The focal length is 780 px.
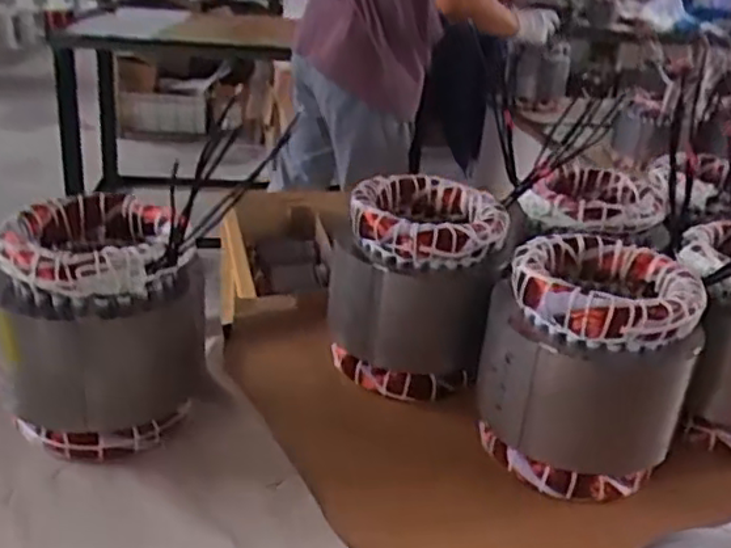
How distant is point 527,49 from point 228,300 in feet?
3.875

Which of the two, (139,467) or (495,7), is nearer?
(139,467)

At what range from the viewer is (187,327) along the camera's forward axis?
1.908 ft

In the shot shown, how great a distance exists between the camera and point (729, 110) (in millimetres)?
1700

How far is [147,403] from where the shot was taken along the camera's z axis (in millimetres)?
557

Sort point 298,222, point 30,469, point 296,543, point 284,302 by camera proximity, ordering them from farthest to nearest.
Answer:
1. point 298,222
2. point 284,302
3. point 30,469
4. point 296,543

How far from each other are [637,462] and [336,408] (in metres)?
0.239

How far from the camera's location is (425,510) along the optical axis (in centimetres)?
56.0

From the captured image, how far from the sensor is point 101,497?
0.536 metres

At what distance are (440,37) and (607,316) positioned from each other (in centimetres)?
171.4

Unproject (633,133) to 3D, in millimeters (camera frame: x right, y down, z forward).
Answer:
(543, -286, 1588)

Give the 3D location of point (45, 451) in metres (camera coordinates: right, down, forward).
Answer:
(-0.234, 0.130, 0.573)

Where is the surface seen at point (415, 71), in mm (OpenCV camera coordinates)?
(141, -567, 2194)

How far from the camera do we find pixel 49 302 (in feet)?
1.718

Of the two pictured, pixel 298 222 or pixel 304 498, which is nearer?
pixel 304 498

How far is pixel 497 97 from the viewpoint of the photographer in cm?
251.2

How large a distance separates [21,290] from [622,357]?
1.350 ft

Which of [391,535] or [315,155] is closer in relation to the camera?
[391,535]

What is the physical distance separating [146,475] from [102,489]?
31 mm

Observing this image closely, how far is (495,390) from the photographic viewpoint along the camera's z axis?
22.56 inches

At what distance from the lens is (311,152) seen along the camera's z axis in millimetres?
2398

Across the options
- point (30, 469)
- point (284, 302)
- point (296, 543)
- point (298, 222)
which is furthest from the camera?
point (298, 222)

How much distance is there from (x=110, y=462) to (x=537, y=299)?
1.081ft
